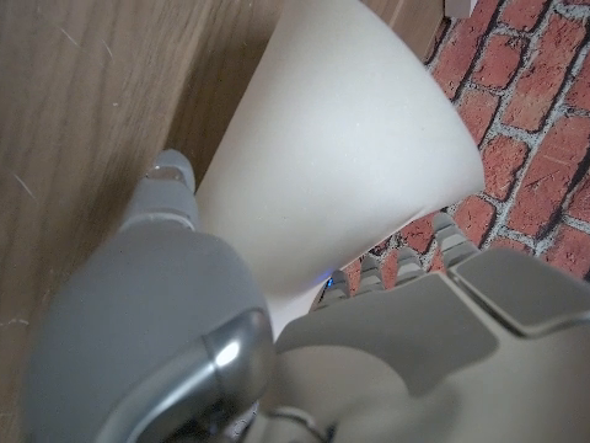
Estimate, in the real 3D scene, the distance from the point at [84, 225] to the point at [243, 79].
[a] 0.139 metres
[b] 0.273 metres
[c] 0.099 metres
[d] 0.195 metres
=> a
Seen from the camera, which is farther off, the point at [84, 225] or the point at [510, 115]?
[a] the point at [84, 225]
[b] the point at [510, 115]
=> b
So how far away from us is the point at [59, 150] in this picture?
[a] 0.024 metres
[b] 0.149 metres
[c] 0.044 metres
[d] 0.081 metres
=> b
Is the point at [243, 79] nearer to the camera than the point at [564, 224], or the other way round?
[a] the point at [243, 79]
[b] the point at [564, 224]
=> a
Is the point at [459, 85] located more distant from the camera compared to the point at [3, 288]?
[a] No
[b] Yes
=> b
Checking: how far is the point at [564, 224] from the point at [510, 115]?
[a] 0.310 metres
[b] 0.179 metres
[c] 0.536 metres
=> b
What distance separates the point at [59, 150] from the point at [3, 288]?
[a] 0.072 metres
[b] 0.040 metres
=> a
